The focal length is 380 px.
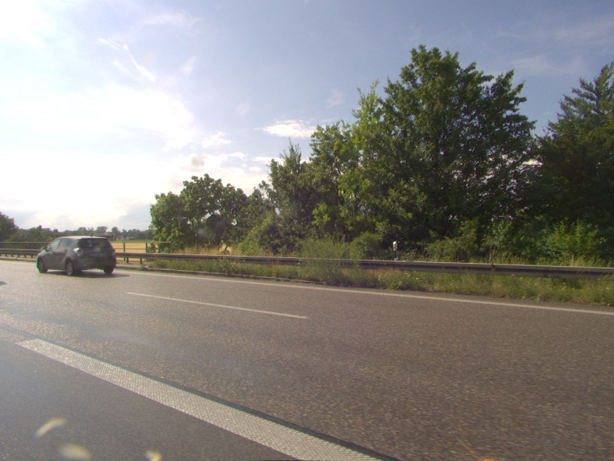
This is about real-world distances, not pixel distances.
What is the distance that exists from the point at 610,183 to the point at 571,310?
8440mm

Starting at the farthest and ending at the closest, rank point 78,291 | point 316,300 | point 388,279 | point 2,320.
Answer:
point 388,279, point 78,291, point 316,300, point 2,320

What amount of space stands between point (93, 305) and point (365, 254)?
1015cm

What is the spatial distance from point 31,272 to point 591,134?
23.1 meters

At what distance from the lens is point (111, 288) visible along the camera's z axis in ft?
36.2

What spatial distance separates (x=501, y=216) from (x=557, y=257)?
2.23 meters

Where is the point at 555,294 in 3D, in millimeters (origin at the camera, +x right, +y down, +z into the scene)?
(6077, 1510, 9509)

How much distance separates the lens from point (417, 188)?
1503 centimetres

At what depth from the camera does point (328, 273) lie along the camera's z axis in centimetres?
1272

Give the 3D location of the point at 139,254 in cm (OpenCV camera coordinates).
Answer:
(-907, 126, 1992)

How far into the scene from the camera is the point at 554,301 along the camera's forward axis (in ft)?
30.2

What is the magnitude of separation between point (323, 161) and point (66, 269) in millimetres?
12265

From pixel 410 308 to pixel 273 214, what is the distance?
13019mm

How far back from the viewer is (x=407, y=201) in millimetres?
15139

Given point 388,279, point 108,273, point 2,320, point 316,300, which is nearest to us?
point 2,320

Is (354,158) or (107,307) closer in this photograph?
(107,307)

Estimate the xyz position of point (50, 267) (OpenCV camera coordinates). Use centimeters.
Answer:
(-1134, 156, 1614)

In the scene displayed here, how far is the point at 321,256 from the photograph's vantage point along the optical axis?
41.0 ft

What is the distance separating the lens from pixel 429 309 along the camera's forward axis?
803cm

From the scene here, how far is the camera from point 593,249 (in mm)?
11433

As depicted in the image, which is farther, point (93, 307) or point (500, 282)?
point (500, 282)

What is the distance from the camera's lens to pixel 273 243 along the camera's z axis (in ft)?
64.5

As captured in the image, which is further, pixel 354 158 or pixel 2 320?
pixel 354 158
